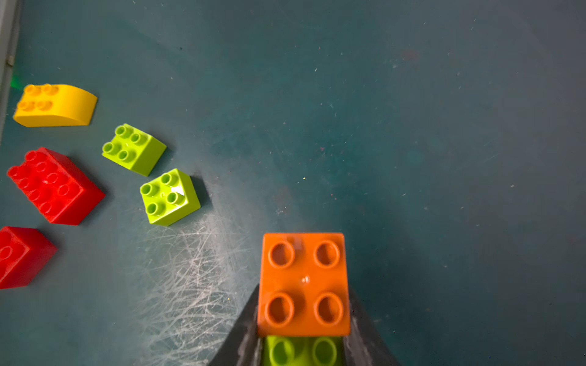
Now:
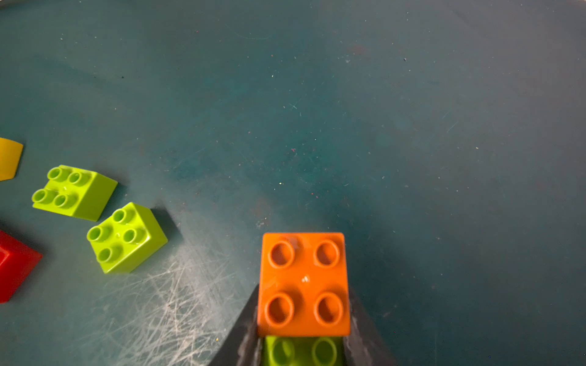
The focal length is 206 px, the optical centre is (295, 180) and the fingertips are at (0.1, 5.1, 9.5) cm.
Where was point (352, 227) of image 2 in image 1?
[363, 234]
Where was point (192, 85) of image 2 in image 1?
[240, 67]
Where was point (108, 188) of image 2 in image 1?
[159, 150]
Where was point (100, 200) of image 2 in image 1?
[151, 160]
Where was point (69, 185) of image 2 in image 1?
[130, 143]
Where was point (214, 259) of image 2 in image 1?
[235, 232]
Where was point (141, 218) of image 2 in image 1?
[182, 184]
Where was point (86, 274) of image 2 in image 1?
[135, 219]
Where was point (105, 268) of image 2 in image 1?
[151, 219]
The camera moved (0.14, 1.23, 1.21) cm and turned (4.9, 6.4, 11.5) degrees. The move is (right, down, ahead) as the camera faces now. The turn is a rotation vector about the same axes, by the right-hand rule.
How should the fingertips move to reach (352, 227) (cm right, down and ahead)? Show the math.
Match in image 1: (363, 234)
Lens distortion: small
Without the rotation = (363, 234) rotated by (-4.9, -6.4, -11.5) degrees = (351, 239)
Disparity in y = 239 - 227 = 12 px
Pixels from centre = 239 - 180 = 59 px
Depth = (focal length · move down - pixels from centre · move ahead) / disparity = (206 · 1.23 - 59 · 1.21) / 12 = (253.38 - 71.39) / 12 = 181.99 / 12 = 15.2 cm
Right of the camera ≈ 4.2 cm
Down from the camera ≈ 3.2 cm
Offset = (right, down, depth) - fingertips = (4.2, 3.2, 15.2) - (0.1, 5.1, 9.5) = (4.1, -1.9, 5.7) cm
Would the fingertips close on that exact spot? no
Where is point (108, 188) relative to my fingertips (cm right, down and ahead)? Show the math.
Match in image 1: (159, 150)
Lens distortion: small
Without the rotation = (159, 150) rotated by (-4.9, -6.4, -11.5) degrees = (122, 198)
Disparity in x = 122 - 108 = 14 px
Pixels from centre = 122 - 295 = -173 px
Depth = (focal length · move right - pixels from centre · move ahead) / disparity = (206 · 0.14 - (-173) · 1.21) / 14 = (28.84 - (-209.33)) / 14 = 238.17 / 14 = 17.0 cm
Right of the camera = (x - centre x) · depth / focal length = (108 - 295) · 17.0 / 206 = -15.4 cm
Down from the camera = (y - centre y) · depth / focal length = (188 - 180) · 17.0 / 206 = 0.7 cm
Offset = (right, down, depth) - fingertips = (-15.4, 0.7, 17.0) - (0.1, 5.1, 9.5) = (-15.5, -4.4, 7.5) cm
Would the fingertips close on that exact spot? no
